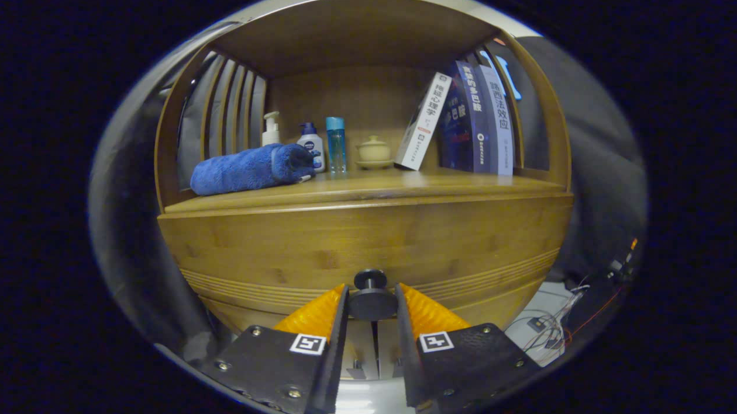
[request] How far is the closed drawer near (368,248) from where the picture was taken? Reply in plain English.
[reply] The depth is 0.145 m.
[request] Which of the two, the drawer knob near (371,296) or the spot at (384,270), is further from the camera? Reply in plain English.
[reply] That's the spot at (384,270).
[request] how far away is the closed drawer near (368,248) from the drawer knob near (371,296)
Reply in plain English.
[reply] Somewhere around 0.045 m.
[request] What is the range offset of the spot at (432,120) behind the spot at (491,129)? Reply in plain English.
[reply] 0.050 m farther.
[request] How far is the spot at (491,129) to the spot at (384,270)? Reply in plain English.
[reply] I get 0.302 m.
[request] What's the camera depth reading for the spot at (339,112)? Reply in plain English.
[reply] Roughly 0.439 m from the viewpoint.
